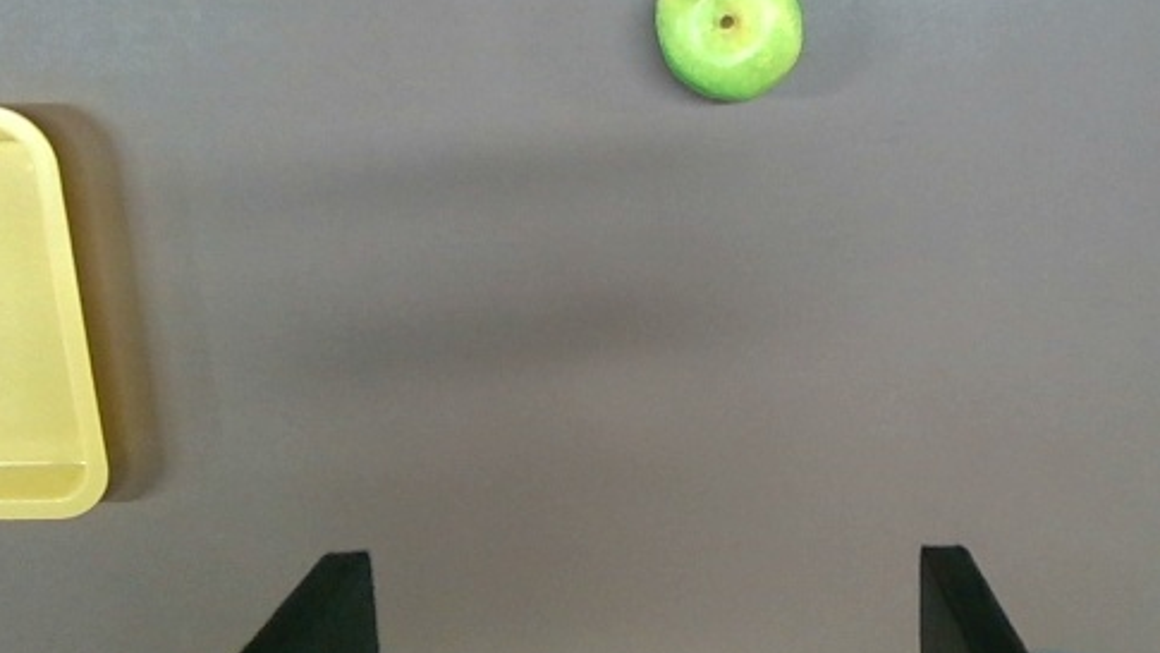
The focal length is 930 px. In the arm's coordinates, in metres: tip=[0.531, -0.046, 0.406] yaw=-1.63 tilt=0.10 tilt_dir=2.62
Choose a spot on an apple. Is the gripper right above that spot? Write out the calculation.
Apple: pixel (728, 10)
Where the gripper would land: (712, 192)
Gap right in the picture ~ 0.011 m
Gap up in the picture ~ 0.106 m
Picture right, in the arm's axes = (cos(yaw), sin(yaw)) = (cos(-1.63), sin(-1.63)) = (-0.059, -0.998)
Picture up, in the arm's axes = (-sin(yaw), cos(yaw)) = (0.998, -0.059)
Move = gap right * picture right + gap up * picture up = 0.011 * (-0.059, -0.998) + 0.106 * (0.998, -0.059) = (0.105, -0.017) m
Target = tip + move = (0.531, -0.046) + (0.105, -0.017) = (0.636, -0.063) m
Length of the move = sqrt(0.105**2 + (-0.017)**2) = 0.106 m
Lined up (within 0.02 m)? 0.106 >= 0.02, so no
